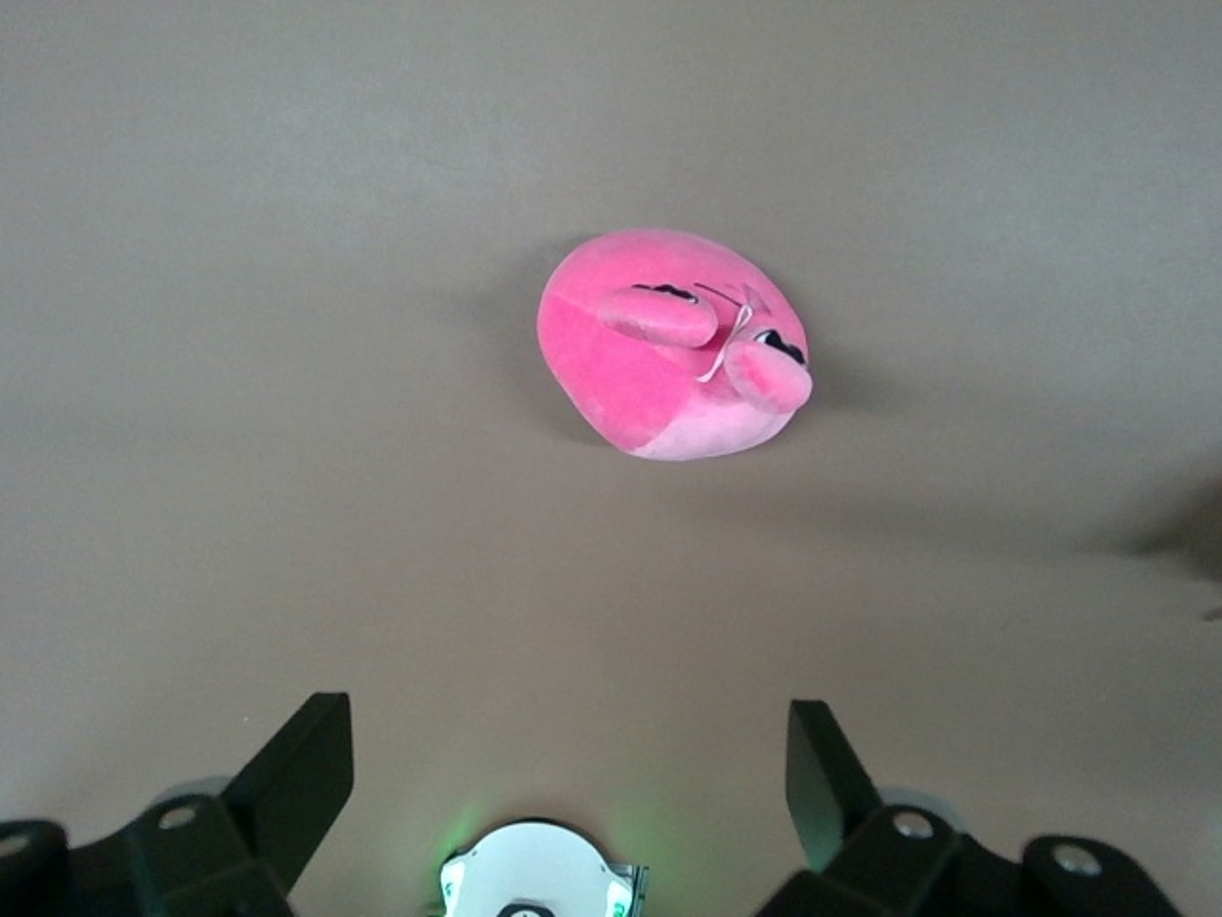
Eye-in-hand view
<question>From this photo, how wide is the pink toy? Use a full sentence.</question>
<answer>The real-world width of the pink toy is close to 176 mm.</answer>
<question>Report the depth value at the dark eye near x=770, y=335. Use a full sentence.</question>
<answer>The depth of the dark eye near x=770, y=335 is 408 mm.</answer>
<question>How far away does the pink toy sit from the point where this was shot? Use a full sentence.</question>
<answer>In this image, the depth of the pink toy is roughly 384 mm.</answer>
